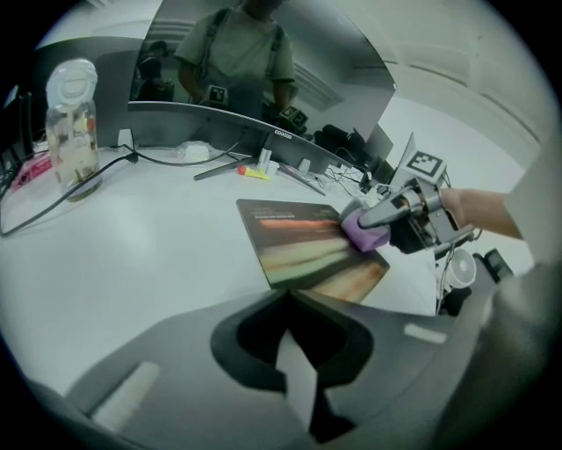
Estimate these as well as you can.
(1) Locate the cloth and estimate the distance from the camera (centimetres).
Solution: <357, 230>, 21.3 cm
